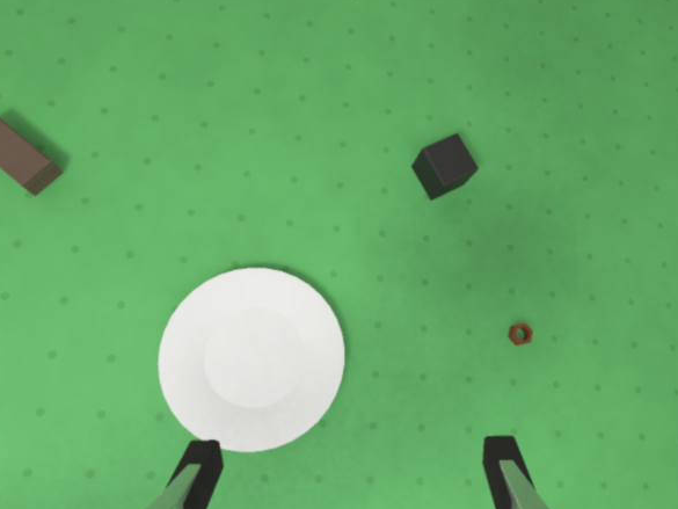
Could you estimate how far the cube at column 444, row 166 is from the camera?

43.5 cm

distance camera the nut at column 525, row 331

43.9 cm

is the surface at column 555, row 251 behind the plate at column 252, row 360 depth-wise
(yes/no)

Yes

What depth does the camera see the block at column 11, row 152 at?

40.5 cm

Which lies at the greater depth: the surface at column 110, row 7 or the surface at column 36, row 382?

The surface at column 110, row 7

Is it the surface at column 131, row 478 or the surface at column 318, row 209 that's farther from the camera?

The surface at column 318, row 209

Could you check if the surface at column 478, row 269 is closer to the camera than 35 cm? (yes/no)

No

